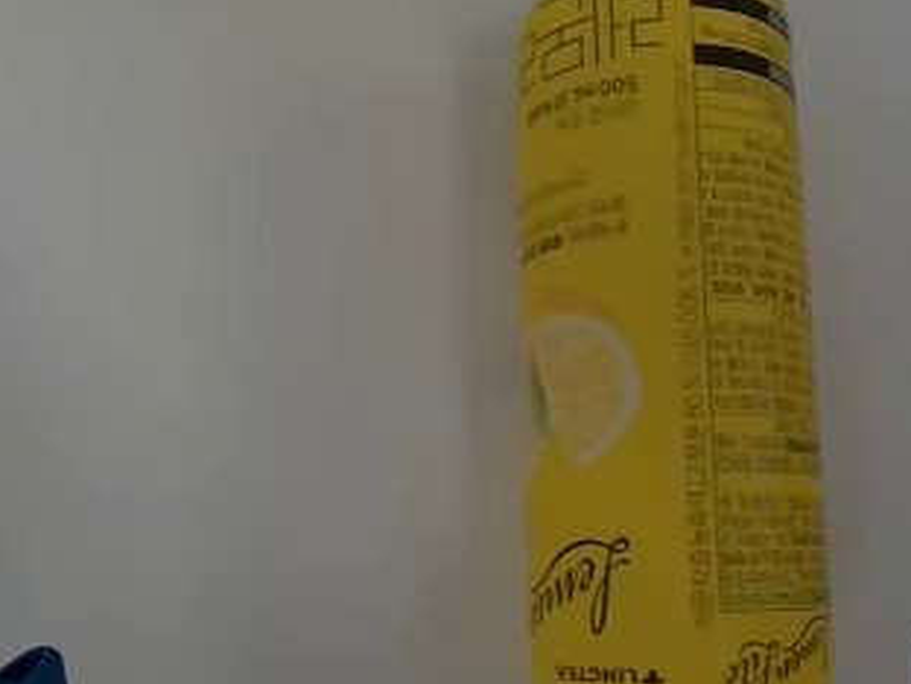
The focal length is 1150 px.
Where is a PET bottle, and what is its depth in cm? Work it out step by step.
Pixel: (667, 399)
Edges: (534, 472), (820, 460)
Size in pixels = √((820 − 534)² + (472 − 460)²) = 286 px
Physical size ≈ 5.9 cm
Distance = focal length × physical size ÷ size in pixels = 1150 × 5.9 ÷ 286 = 23.7 cm
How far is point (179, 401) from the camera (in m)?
0.274
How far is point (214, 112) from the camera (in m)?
0.291
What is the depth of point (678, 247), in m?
0.231
